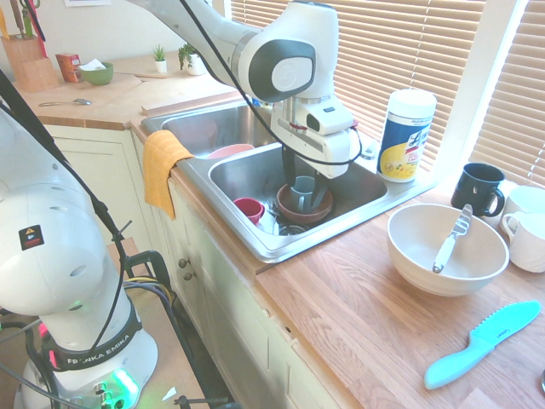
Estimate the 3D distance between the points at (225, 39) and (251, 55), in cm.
7.8
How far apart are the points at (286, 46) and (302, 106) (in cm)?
11.2
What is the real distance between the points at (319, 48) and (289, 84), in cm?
7.6
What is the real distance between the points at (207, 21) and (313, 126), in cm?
21.7
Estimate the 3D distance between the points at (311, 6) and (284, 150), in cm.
27.6
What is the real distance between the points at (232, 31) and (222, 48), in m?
0.029
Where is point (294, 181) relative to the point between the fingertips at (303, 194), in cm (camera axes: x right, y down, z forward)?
-1.8, -2.8, 2.4
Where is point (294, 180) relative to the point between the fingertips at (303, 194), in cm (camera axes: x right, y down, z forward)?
-1.8, -3.2, 2.1
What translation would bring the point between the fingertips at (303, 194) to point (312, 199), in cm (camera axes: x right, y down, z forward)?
1.2, 1.1, -4.5
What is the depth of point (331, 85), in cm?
53.4
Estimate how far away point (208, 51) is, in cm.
50.6
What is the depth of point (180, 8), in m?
0.442
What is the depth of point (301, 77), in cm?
46.8
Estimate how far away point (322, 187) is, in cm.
62.5
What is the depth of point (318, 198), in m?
0.646
